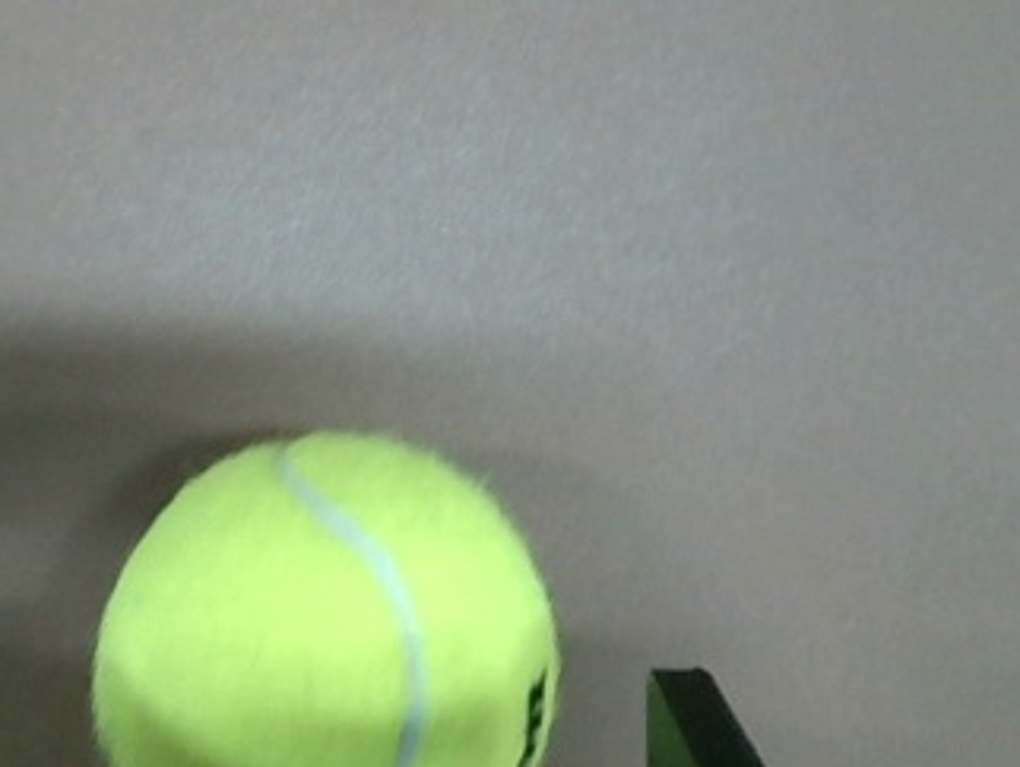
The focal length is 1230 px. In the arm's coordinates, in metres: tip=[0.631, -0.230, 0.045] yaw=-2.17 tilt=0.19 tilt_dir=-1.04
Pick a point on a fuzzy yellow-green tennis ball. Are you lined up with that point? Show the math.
Fuzzy yellow-green tennis ball: at (324, 670)
Spot straight below the gripper: (290, 714)
Gap right in the image ~ 0.004 m
Gap up in the image ~ 0.008 m
Image right, in the arm's axes = (cos(yaw), sin(yaw)) = (cos(-2.17), sin(-2.17)) = (-0.564, -0.826)
Image up, in the arm's axes = (-sin(yaw), cos(yaw)) = (0.826, -0.564)
Move = gap right * image right + gap up * image up = 0.004 * (-0.564, -0.826) + 0.008 * (0.826, -0.564) = (0.004, -0.008) m
Target = tip + move = (0.631, -0.230) + (0.004, -0.008) = (0.635, -0.238) m
Distance to move = sqrt(0.004**2 + (-0.008)**2) = 0.009 m
Lined up (within 0.02 m)? 0.009 < 0.02, so yes
